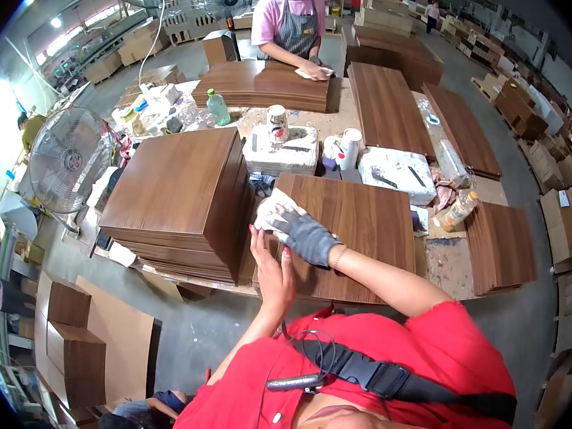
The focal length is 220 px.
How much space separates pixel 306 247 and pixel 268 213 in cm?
14.2

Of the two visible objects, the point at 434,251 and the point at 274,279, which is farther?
the point at 434,251

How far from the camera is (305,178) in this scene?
0.603 metres

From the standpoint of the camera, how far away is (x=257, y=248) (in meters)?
0.418

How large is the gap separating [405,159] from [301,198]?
1.598 feet

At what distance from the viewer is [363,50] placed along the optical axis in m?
1.650

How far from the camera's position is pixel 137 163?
0.505 metres

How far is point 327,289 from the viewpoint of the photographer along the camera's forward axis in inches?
17.24

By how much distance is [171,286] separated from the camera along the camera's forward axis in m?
1.466

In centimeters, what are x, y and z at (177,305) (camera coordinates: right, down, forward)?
(-85.2, 71.0, 145.8)

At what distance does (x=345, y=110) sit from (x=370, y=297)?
943 mm

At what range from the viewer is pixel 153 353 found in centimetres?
122.6

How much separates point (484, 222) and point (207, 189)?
877 mm

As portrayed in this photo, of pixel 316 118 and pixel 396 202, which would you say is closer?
pixel 396 202

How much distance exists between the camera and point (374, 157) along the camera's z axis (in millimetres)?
737

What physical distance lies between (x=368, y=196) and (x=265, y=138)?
1.490ft

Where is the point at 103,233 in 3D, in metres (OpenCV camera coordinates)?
(-0.809, 0.081, 0.721)

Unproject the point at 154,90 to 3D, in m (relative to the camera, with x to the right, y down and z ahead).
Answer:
(-0.883, -0.831, 1.105)

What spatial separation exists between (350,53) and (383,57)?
0.335 m

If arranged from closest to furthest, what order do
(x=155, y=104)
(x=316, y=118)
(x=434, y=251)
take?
(x=434, y=251) < (x=316, y=118) < (x=155, y=104)

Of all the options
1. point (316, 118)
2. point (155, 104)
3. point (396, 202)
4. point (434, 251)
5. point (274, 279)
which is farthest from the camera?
point (155, 104)

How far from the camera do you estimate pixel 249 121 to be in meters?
1.018
